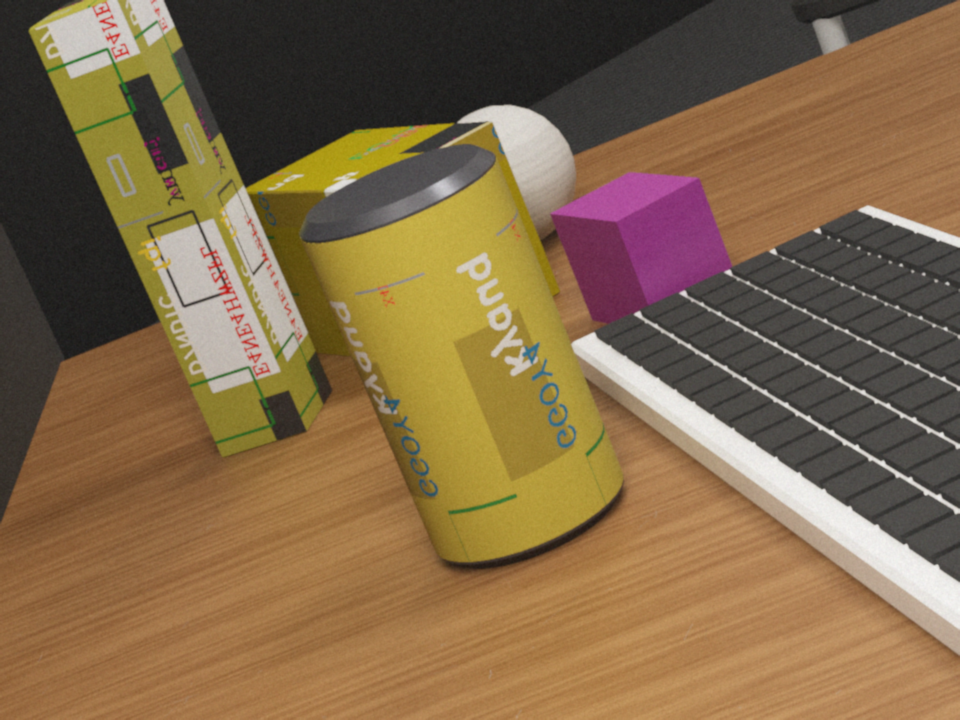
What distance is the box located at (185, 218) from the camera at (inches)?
37 inches.

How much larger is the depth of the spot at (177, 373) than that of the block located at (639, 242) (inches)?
9 inches.

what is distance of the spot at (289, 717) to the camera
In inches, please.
28 inches.

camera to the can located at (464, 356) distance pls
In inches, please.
28 inches.

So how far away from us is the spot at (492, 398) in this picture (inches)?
29 inches.

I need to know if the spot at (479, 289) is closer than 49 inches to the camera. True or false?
True.

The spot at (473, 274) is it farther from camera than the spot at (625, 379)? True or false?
False.

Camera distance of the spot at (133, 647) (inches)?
32 inches.

